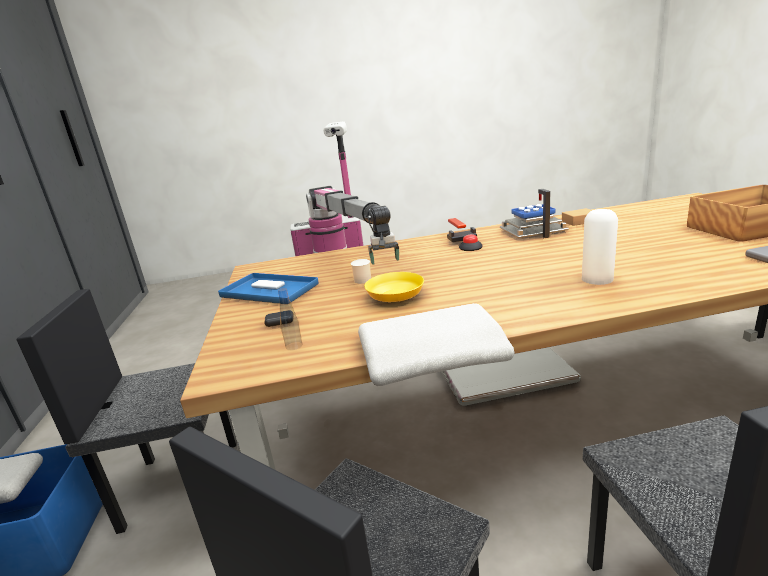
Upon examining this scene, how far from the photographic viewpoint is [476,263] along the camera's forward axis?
76.02 inches

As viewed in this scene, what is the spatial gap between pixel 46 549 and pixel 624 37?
5.869m

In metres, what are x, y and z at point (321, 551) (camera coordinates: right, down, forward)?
(-0.093, 0.391, 0.681)

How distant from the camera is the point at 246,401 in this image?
1242mm

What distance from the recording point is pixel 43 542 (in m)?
1.563

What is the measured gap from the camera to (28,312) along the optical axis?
8.598 ft

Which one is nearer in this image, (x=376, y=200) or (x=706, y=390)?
(x=706, y=390)

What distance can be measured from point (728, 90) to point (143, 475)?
17.471 feet

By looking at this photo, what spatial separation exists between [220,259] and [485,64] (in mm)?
3299

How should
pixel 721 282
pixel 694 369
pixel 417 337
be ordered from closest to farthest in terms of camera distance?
pixel 417 337, pixel 721 282, pixel 694 369

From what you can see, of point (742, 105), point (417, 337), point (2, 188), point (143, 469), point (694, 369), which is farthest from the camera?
point (742, 105)

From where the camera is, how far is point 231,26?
4.030m

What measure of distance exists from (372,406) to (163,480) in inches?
39.37

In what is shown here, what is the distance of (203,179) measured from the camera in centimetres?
442.2

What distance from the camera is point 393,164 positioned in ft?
15.396

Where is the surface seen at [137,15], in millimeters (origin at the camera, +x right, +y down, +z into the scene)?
(-2089, -2310, 3883)

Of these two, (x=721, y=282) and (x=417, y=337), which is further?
(x=721, y=282)

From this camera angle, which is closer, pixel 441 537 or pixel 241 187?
pixel 441 537

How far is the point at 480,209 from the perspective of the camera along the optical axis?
5.028 metres

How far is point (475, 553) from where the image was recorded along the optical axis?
106.8 cm

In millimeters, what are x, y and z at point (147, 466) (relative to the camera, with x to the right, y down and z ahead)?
(-1092, 824, 2116)

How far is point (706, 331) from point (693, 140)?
283.2cm

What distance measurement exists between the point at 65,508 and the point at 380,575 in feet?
4.395
